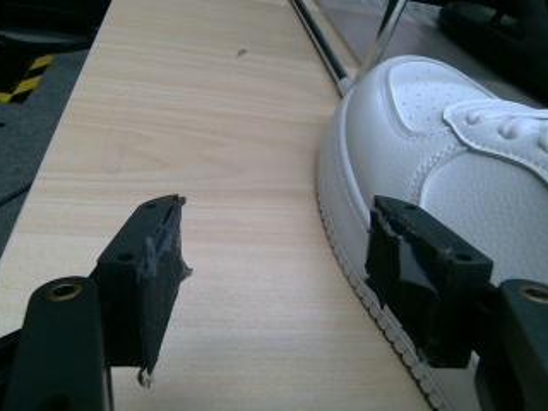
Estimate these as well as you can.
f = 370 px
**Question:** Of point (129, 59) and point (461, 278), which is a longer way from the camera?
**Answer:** point (129, 59)

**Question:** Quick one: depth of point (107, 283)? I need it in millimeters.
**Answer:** 70

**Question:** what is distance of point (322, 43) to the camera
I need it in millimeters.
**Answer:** 327

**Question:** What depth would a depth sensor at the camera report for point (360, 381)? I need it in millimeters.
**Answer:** 138

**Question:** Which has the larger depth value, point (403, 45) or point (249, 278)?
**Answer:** point (403, 45)

